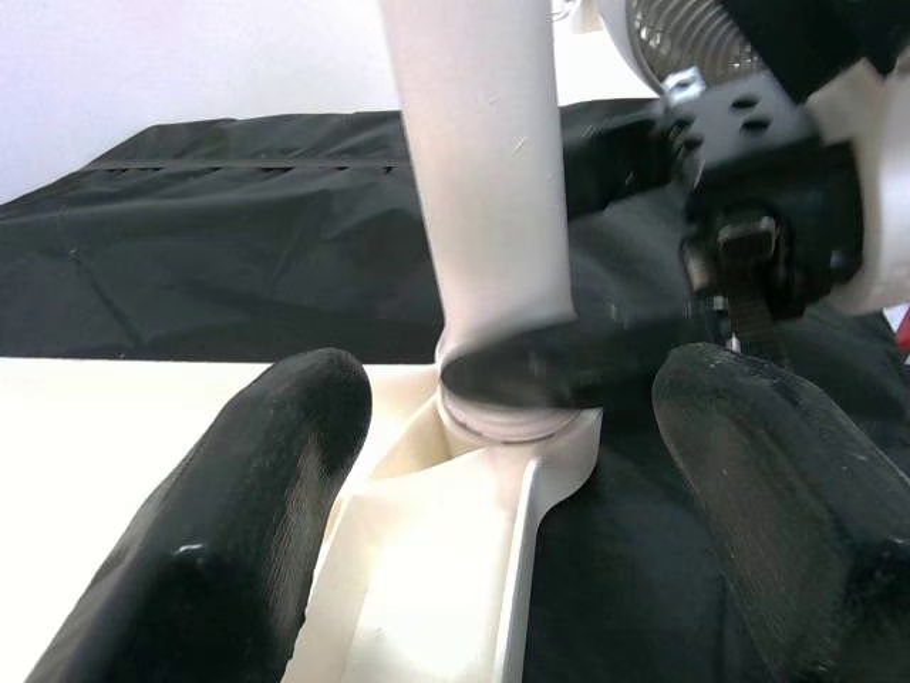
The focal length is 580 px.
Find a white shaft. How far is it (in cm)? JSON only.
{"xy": [472, 60], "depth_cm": 12.1}
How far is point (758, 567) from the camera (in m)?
0.072
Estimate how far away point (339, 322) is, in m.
0.271
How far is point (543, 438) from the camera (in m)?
0.168
